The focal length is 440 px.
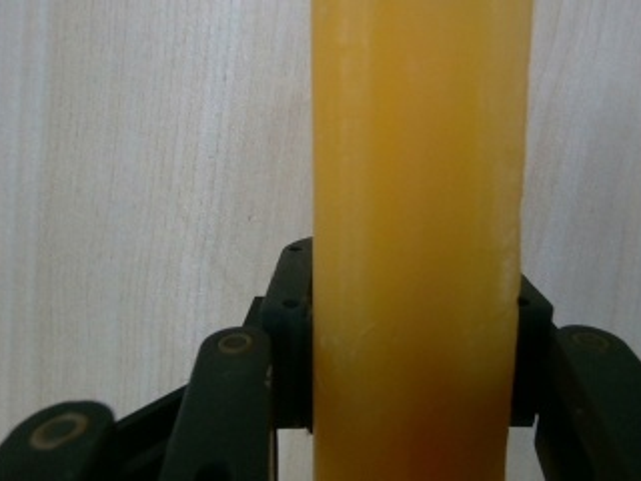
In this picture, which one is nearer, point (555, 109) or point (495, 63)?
point (495, 63)

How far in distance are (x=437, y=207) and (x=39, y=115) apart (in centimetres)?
12.7

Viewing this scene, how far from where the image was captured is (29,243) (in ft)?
0.451

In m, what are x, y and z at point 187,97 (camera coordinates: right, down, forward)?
(-0.039, -0.042, 0.130)

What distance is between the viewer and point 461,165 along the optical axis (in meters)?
0.060

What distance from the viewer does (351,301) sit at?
0.065 m

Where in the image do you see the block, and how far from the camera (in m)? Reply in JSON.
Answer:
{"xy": [419, 231], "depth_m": 0.062}

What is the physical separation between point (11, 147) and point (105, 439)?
113 millimetres

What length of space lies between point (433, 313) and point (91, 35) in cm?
12.7

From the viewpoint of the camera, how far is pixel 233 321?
137mm

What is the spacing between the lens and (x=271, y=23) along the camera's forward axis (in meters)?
0.126

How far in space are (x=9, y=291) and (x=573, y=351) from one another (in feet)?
0.506

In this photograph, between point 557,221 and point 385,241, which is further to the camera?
point 557,221

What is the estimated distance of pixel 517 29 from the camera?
60mm

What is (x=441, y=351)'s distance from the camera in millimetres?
64

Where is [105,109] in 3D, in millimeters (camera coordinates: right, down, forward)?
(-63, -38, 132)

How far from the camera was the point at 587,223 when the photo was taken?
0.128 meters
